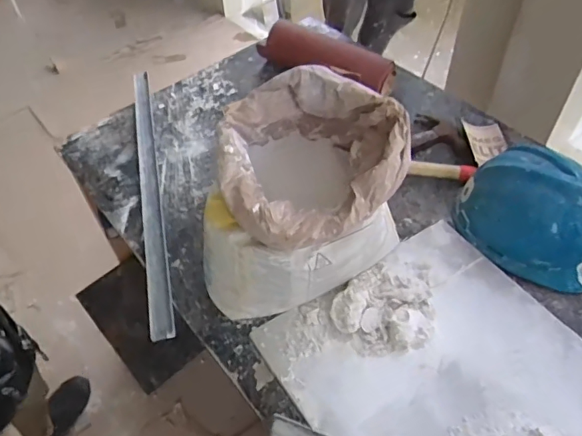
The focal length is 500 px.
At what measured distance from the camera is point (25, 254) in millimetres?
1926

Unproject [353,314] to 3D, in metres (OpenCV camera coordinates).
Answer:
(0.096, 0.150, 0.780)

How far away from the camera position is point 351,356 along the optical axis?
0.762 metres

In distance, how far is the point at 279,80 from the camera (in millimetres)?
751

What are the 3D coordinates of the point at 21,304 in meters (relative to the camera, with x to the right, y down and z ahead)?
(-0.971, 0.313, 1.757)

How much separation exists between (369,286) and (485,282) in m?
0.187

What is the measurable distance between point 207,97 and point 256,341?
2.154 feet

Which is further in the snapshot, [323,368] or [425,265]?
[425,265]

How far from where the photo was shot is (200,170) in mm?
1055

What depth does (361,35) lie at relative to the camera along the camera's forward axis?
201.5 cm

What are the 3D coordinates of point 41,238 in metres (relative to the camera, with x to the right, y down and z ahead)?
(-0.998, 0.080, 1.957)

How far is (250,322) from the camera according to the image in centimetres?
82.0

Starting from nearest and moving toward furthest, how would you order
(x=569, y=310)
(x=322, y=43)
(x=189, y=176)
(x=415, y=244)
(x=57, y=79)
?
(x=569, y=310) → (x=415, y=244) → (x=189, y=176) → (x=322, y=43) → (x=57, y=79)

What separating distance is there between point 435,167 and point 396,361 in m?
0.403

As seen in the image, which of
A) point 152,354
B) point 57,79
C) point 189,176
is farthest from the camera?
point 57,79

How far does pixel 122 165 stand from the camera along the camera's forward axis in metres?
1.064

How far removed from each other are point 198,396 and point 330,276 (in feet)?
3.061

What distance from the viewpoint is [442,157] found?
103.2 centimetres

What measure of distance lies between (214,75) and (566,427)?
102.5 cm

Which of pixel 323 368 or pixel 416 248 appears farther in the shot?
pixel 416 248

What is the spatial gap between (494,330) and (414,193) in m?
0.303

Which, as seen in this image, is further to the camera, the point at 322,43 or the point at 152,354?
the point at 152,354

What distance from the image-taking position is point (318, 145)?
2.883ft
